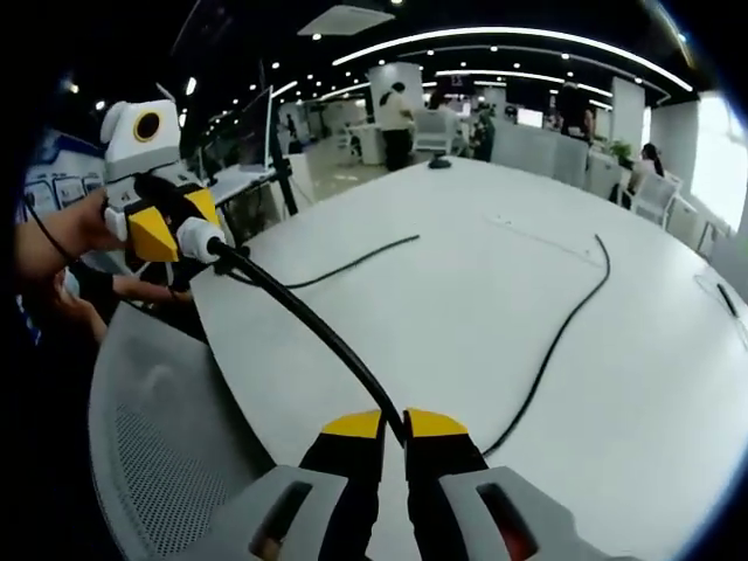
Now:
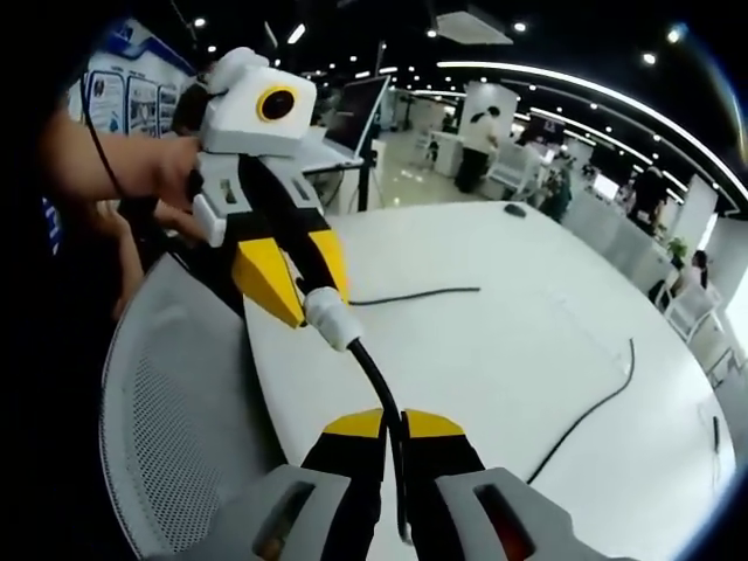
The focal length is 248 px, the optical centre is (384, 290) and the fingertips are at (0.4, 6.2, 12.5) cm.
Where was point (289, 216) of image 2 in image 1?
[170, 193]
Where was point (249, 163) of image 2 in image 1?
[142, 177]
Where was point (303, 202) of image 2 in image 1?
[182, 182]
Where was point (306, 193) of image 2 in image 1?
[186, 177]
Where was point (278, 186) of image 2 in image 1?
[164, 181]
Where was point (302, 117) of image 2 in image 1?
[170, 127]
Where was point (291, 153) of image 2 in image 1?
[173, 160]
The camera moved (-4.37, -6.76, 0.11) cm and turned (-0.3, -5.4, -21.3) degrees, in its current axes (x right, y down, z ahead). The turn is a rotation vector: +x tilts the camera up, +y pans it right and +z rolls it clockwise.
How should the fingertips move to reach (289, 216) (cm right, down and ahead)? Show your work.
In image 1: (170, 193)
Lens distortion: too large to triangulate
Depth ≈ 13.4 cm
Right of the camera ≈ -5.6 cm
Down from the camera ≈ -4.3 cm
From the fingertips = (right, down, depth) - fingertips = (-5.6, -4.3, 13.4) - (0.4, 6.2, 12.5) = (-6.0, -10.5, 0.9) cm
Would closing now pinch that exact spot? no
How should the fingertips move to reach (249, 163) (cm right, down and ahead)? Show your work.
In image 1: (142, 177)
Lens distortion: too large to triangulate
Depth ≈ 13.8 cm
Right of the camera ≈ -9.5 cm
Down from the camera ≈ -8.9 cm
From the fingertips = (right, down, depth) - fingertips = (-9.5, -8.9, 13.8) - (0.4, 6.2, 12.5) = (-9.9, -15.1, 1.3) cm
Would closing now pinch that exact spot? no
